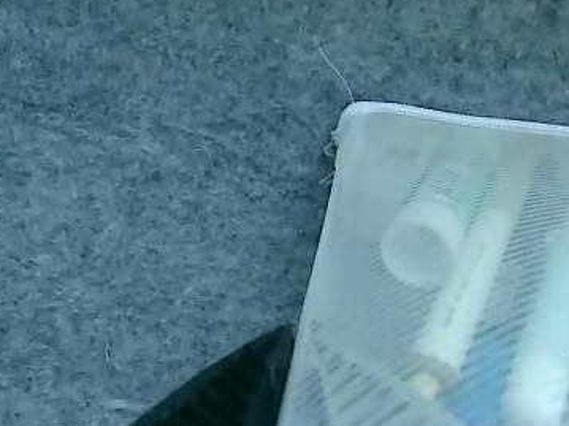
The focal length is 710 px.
Estimate depth: the surface at (300, 251).
A: 0.246 metres
B: 0.611 metres
C: 0.387 metres
-> A: 0.246 metres
The surface at (221, 214): less than 0.2 metres from camera?
A: No
B: Yes
-> A: No
How far away does the surface at (168, 200) sit from the point where this was shot?
A: 0.121 metres
B: 0.248 metres
-> B: 0.248 metres
